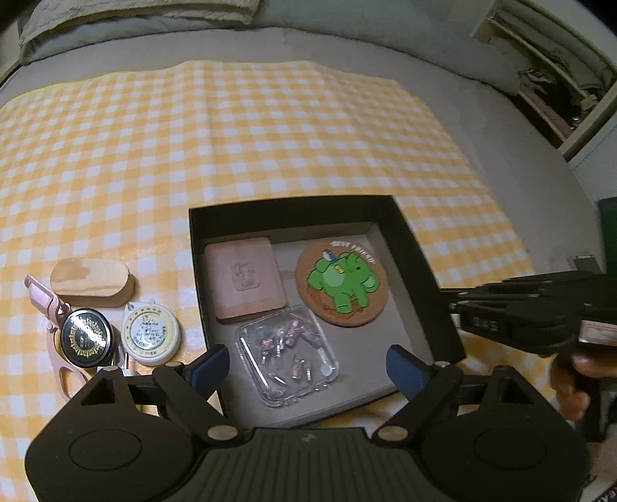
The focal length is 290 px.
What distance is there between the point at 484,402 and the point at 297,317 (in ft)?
0.651

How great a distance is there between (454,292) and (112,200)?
366mm

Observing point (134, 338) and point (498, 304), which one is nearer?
point (498, 304)

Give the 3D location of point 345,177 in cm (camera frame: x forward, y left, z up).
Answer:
(36.8, -5.1, 14.0)

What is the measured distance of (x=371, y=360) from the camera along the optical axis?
26.4 cm

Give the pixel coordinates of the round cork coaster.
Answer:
(341, 286)

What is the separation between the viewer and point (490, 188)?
0.479m

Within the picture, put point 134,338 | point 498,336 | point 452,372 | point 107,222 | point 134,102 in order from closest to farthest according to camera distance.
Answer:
1. point 452,372
2. point 498,336
3. point 134,338
4. point 107,222
5. point 134,102

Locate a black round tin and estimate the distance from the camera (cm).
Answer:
(86, 338), 17.5 cm

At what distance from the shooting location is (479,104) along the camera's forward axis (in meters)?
0.739

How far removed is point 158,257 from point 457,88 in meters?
1.073

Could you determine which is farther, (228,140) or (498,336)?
(228,140)

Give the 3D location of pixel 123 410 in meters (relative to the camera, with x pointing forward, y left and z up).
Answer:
(0.061, 0.050, -0.035)

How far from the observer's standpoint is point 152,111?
0.347 metres

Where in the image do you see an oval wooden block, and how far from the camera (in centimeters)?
(93, 280), 20.2 centimeters

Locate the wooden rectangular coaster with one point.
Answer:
[245,279]

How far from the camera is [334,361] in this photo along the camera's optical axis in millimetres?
253

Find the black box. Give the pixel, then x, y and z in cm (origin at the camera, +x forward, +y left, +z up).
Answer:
(285, 216), at (26.2, 2.0, 6.0)

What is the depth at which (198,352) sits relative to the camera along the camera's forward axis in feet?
0.745

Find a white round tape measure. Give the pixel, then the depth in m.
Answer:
(151, 334), 0.208 m

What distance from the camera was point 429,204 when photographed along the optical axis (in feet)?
1.290

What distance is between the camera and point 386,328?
11.10 inches

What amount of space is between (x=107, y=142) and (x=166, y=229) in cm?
20.2
